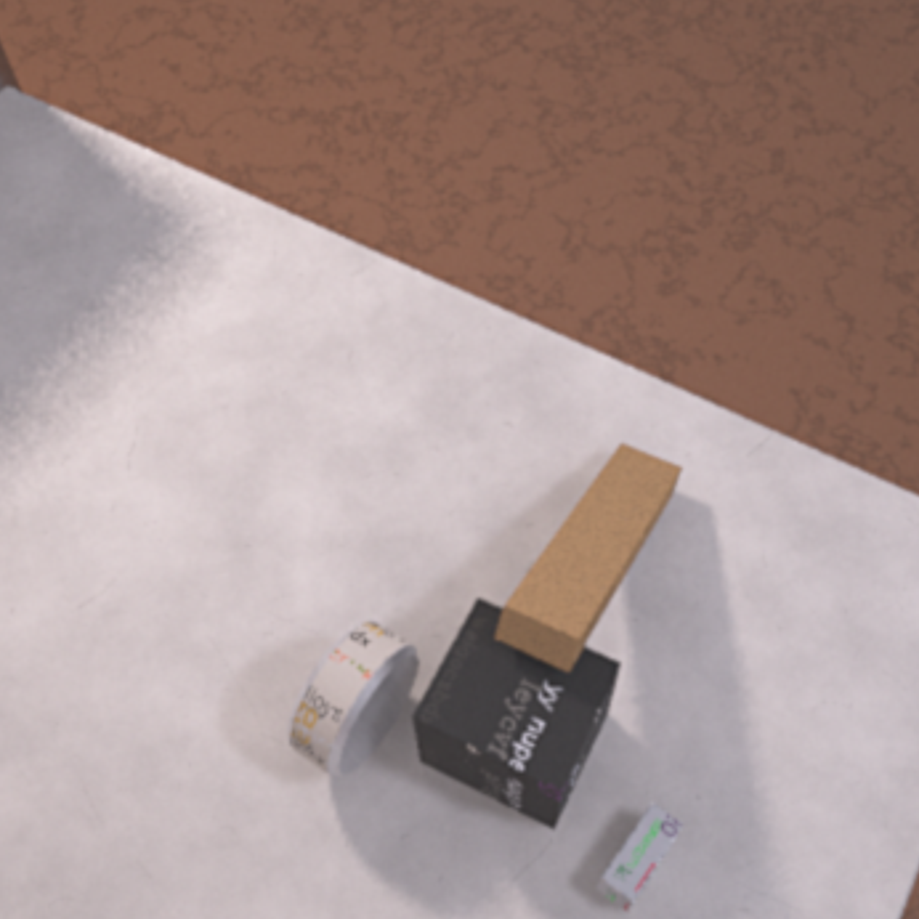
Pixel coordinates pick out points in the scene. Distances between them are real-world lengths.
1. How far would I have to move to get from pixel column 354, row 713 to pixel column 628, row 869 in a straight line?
17 cm
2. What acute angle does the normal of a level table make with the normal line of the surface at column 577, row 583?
27°
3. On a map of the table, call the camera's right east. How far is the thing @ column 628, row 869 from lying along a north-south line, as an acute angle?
40°
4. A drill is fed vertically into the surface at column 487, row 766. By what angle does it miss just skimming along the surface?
1°
